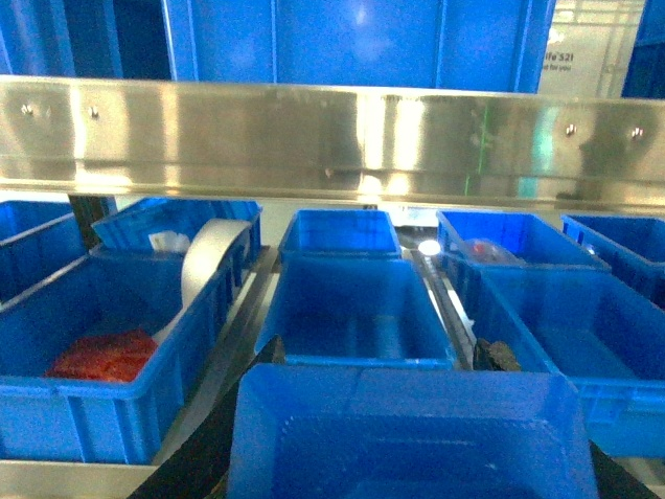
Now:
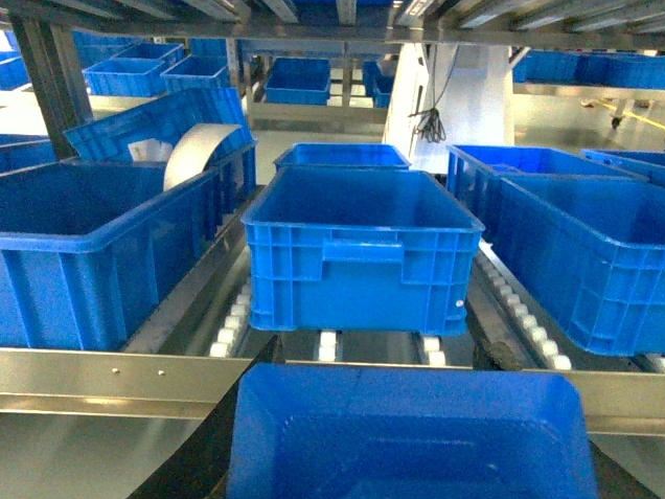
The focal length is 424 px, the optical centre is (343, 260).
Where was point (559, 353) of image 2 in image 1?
hidden
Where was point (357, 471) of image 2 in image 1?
on the gripper
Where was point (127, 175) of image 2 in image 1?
[148, 267]
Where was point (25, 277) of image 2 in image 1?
[84, 413]
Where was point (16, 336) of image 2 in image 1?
[73, 454]
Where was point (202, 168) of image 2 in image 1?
[216, 267]
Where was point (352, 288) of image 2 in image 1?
hidden
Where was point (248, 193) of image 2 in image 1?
[254, 256]
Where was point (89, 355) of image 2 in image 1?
[132, 468]
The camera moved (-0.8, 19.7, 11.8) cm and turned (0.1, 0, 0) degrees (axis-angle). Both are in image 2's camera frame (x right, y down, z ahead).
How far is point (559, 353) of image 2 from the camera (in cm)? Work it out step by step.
In image 1: hidden, so can't triangulate
Depth: about 60.3 cm
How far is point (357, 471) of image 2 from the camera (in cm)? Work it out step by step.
In image 1: it moves with the camera, so can't triangulate
Depth: about 7.2 cm
